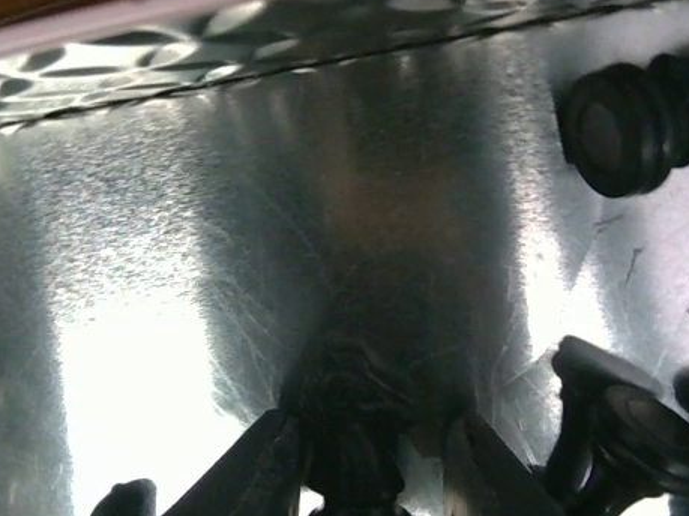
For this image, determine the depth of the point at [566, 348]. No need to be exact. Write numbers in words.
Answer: four inches
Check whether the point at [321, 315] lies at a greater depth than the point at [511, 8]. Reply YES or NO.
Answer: YES
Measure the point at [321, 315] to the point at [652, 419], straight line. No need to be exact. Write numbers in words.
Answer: two inches
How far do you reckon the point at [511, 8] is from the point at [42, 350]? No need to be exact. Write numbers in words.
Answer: three inches
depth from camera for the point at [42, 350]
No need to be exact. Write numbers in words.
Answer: four inches
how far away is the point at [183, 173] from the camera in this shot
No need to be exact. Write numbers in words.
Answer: four inches
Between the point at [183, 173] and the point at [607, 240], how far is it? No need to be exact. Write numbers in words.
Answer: three inches
